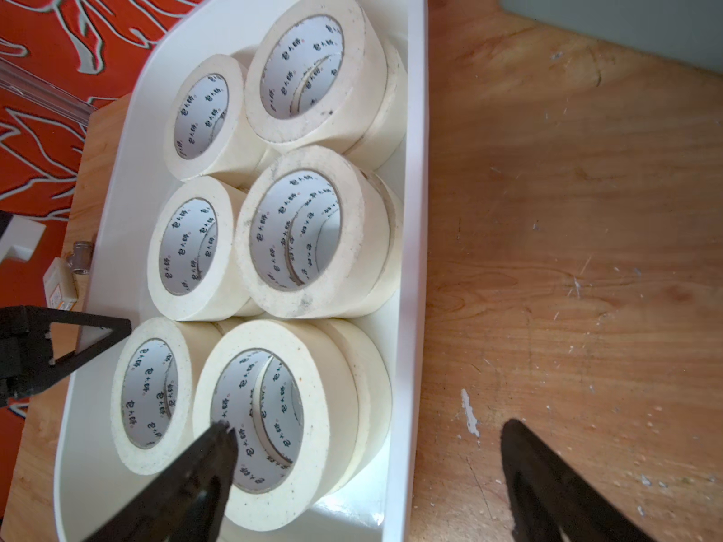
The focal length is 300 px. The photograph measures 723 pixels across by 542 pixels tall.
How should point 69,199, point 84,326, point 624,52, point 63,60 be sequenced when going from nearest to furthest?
1. point 624,52
2. point 84,326
3. point 63,60
4. point 69,199

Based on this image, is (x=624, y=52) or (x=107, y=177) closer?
(x=624, y=52)

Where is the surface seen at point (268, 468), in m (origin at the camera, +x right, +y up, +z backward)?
(-0.065, -0.130, -0.218)

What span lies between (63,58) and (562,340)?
2.623 feet

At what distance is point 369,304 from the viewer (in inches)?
9.09

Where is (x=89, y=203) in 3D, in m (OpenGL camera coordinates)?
(-0.495, 0.115, -0.555)

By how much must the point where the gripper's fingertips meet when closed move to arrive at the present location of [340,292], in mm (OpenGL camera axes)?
(-15, 37, -92)

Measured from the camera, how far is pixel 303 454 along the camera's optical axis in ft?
0.590

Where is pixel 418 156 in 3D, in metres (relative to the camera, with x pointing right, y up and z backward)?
(0.029, 0.055, -0.154)

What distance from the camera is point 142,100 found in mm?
331

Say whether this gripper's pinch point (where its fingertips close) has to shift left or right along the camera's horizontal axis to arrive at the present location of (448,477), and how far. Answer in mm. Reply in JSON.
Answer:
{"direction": "right", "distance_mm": 58}

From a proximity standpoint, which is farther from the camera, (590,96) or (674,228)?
(590,96)

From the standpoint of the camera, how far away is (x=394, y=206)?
217 millimetres

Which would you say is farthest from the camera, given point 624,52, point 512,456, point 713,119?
point 624,52

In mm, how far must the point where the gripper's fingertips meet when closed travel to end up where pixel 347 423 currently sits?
100

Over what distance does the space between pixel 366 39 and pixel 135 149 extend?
0.282 m

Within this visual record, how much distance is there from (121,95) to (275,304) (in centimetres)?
65.8

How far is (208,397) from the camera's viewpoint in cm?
22.3

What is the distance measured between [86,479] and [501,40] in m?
0.498

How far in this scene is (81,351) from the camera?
288 millimetres

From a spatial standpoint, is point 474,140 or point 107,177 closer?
point 474,140

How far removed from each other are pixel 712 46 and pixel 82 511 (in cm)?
53.0

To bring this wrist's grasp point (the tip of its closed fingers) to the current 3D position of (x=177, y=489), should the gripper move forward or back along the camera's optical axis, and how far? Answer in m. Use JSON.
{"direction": "back", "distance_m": 0.026}

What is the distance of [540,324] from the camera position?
197 millimetres

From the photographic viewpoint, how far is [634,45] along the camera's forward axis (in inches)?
7.21

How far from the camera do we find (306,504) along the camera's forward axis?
6.84 inches

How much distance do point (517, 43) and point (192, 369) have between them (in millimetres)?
348
